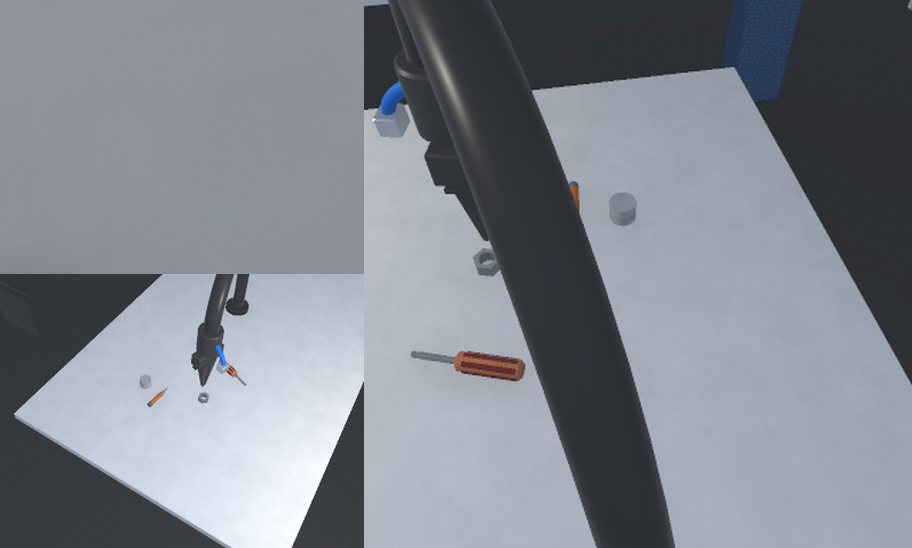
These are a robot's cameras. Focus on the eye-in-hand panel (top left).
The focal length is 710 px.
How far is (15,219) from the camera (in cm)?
20.6

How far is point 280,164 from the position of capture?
217 millimetres

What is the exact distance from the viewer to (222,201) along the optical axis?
0.215 meters

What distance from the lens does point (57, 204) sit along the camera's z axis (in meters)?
0.208
